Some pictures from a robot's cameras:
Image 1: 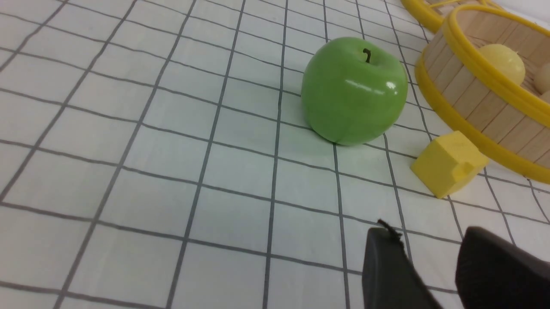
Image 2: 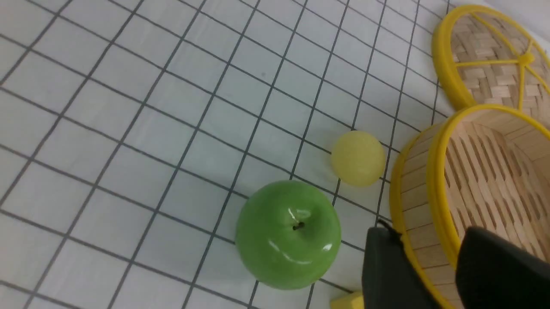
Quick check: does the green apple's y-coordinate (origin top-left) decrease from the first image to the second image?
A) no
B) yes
A
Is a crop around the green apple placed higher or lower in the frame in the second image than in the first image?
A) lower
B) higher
A
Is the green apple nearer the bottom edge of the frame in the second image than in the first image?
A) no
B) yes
B
